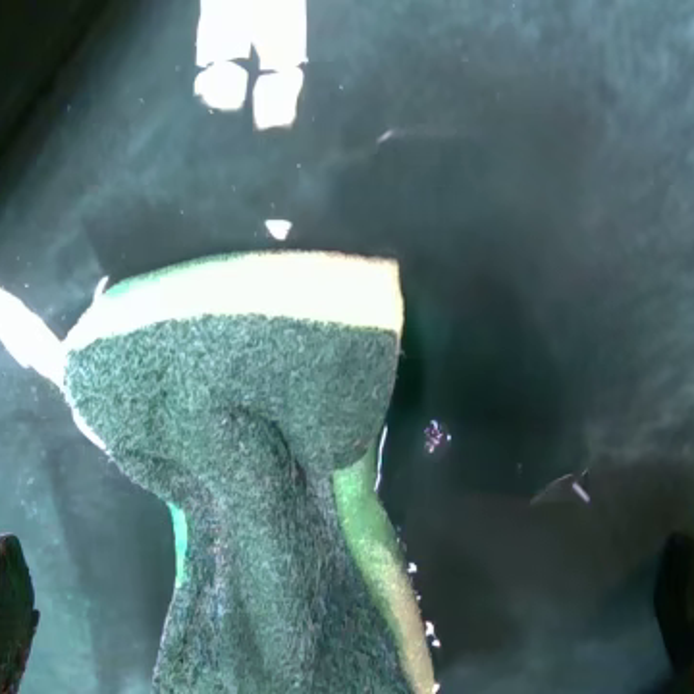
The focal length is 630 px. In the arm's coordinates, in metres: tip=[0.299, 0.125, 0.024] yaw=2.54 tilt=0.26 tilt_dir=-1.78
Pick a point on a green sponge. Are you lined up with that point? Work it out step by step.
Green sponge: at (249, 444)
Spot straight below the gripper: (346, 538)
Gap right in the image ≈ -0.015 m
Gap up in the image ≈ 0.017 m
Image right, in the arm's axes = (cos(yaw), sin(yaw)) = (cos(2.54), sin(2.54)) = (-0.824, 0.566)
Image up, in the arm's axes = (-sin(yaw), cos(yaw)) = (-0.566, -0.824)
Move = gap right * image right + gap up * image up = -0.015 * (-0.824, 0.566) + 0.017 * (-0.566, -0.824) = (0.003, -0.022) m
New position = tip + move = (0.299, 0.125) + (0.003, -0.022) = (0.302, 0.103) m
Distance to move = sqrt(0.003^2 + (-0.022)^2) = 0.022 m
Lined up (within 0.02 m)? 0.022 >= 0.02, so no
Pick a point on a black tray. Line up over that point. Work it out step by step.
Black tray: at (693, 230)
Spot straight below the gripper: (346, 538)
Gap right in the image ≈ 0.058 m
Gap up in the image ≈ 0.051 m
Image right, in the arm's axes = (cos(yaw), sin(yaw)) = (cos(2.54), sin(2.54)) = (-0.824, 0.566)
Image up, in the arm's axes = (-sin(yaw), cos(yaw)) = (-0.566, -0.824)
Move = gap right * image right + gap up * image up = 0.058 * (-0.824, 0.566) + 0.051 * (-0.566, -0.824) = (-0.077, -0.009) m
New position = tip + move = (0.299, 0.125) + (-0.077, -0.009) = (0.222, 0.116) m
Distance to move = sqrt((-0.077)^2 + (-0.009)^2) = 0.078 m
Lined up already (within 0.02 m)? 0.078 >= 0.02, so no
